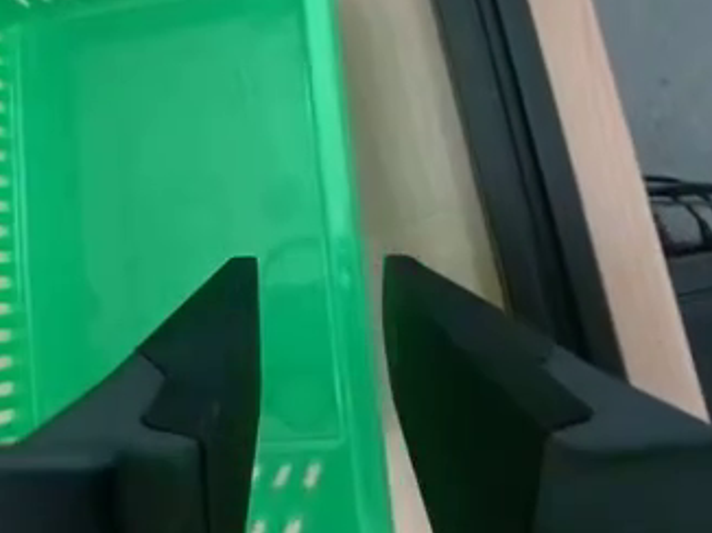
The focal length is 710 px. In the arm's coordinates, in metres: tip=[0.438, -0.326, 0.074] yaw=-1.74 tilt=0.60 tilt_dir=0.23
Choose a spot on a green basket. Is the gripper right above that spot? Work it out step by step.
Green basket: at (66, 158)
Going straight down, the gripper lands at: (328, 301)
Gap right in the image ≈ -0.080 m
Gap up in the image ≈ 0.038 m
Image right, in the arm's axes = (cos(yaw), sin(yaw)) = (cos(-1.74), sin(-1.74)) = (-0.168, -0.986)
Image up, in the arm's axes = (-sin(yaw), cos(yaw)) = (0.986, -0.168)
Move = gap right · image right + gap up · image up = -0.080 · (-0.168, -0.986) + 0.038 · (0.986, -0.168) = (0.051, 0.072) m
New position = tip + move = (0.438, -0.326) + (0.051, 0.072) = (0.489, -0.254) m
Distance to move = √(0.051² + 0.072²) = 0.088 m
Lined up (within 0.02 m)? 0.088 ≥ 0.02, so no
